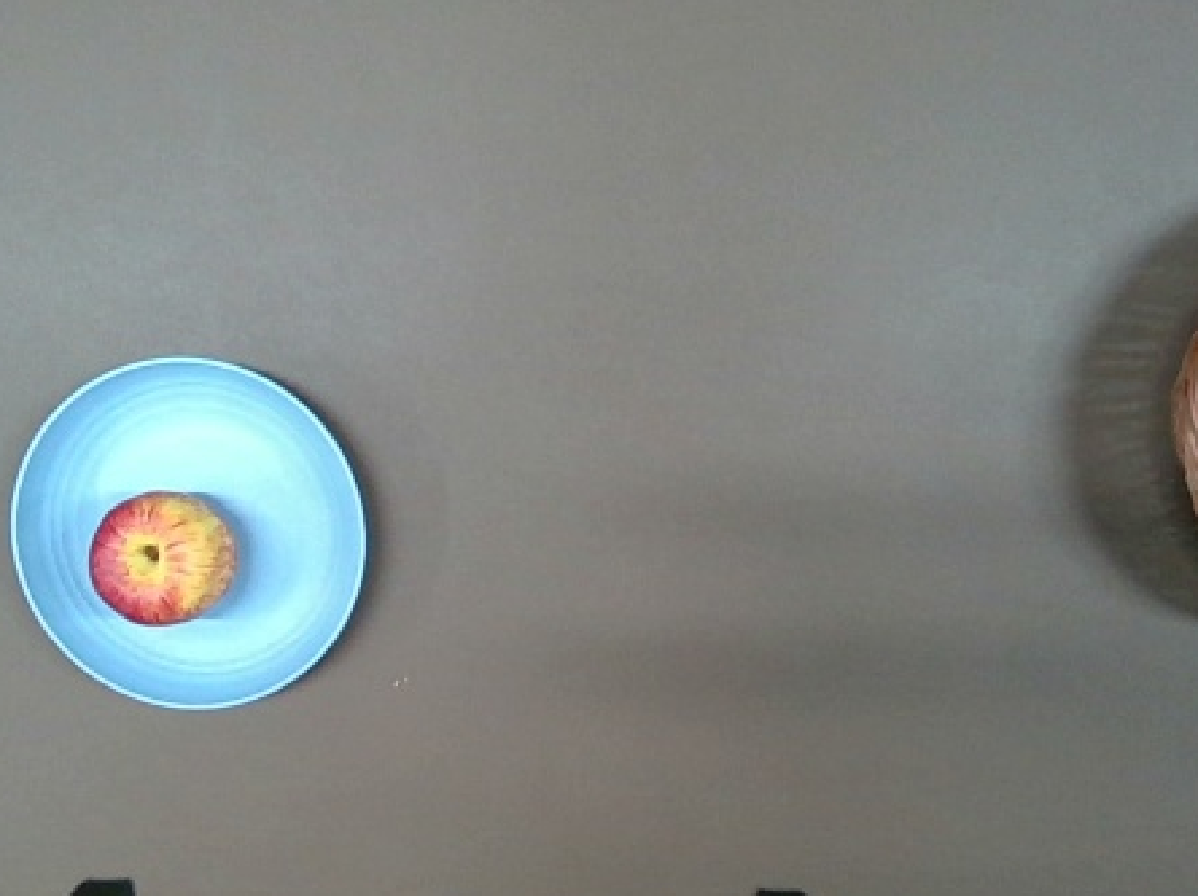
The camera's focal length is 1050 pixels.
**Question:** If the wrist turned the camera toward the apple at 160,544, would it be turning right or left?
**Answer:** Left

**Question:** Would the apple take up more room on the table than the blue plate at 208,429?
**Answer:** No

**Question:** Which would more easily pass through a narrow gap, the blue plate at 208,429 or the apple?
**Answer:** The apple

